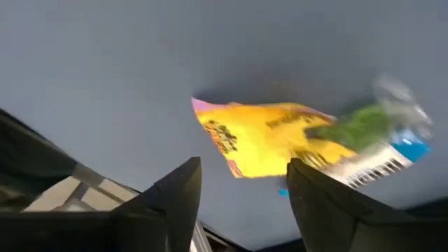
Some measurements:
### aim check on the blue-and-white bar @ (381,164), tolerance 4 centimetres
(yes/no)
No.

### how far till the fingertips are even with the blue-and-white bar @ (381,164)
Approx. 0.015 metres.

